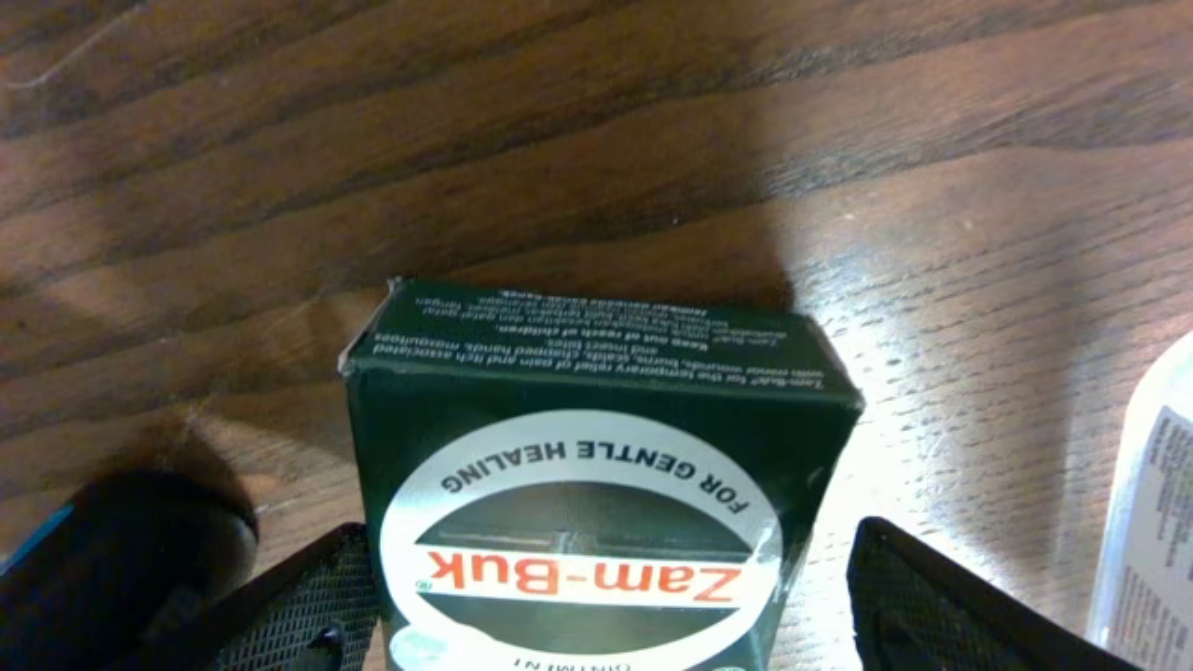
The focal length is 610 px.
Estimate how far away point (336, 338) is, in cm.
9.7
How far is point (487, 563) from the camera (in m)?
0.083
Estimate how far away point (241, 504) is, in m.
0.113
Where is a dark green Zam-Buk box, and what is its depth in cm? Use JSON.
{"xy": [603, 437], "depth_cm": 7.4}
